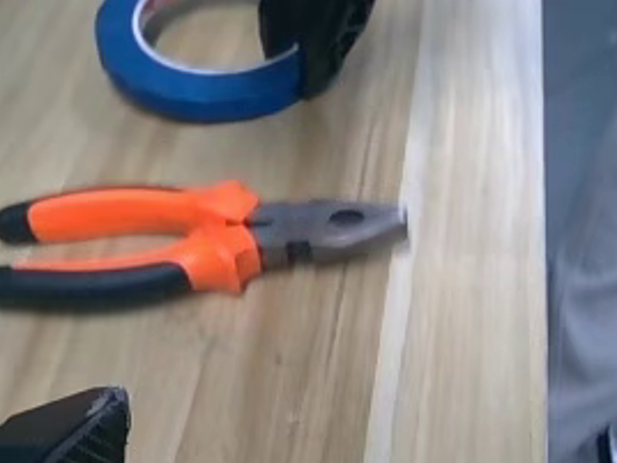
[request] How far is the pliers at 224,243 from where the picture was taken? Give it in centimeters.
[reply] 31.2 centimeters
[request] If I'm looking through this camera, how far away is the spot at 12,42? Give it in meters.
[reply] 0.442 meters
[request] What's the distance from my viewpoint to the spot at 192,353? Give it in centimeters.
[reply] 29.9 centimeters
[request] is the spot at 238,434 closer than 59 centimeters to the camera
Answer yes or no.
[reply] yes
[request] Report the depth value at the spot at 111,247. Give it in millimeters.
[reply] 336 millimeters
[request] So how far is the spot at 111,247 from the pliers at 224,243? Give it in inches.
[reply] 2.0 inches
